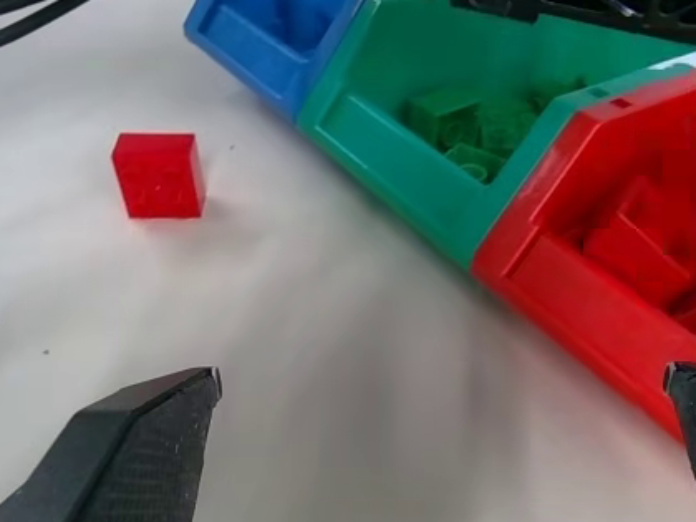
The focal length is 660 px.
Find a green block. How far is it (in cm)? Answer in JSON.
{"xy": [360, 103], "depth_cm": 27.7}
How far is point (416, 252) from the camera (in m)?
0.284
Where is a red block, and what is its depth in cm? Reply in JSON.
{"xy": [156, 164], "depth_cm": 26.8}
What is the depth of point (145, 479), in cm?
7.4
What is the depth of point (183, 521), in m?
0.085
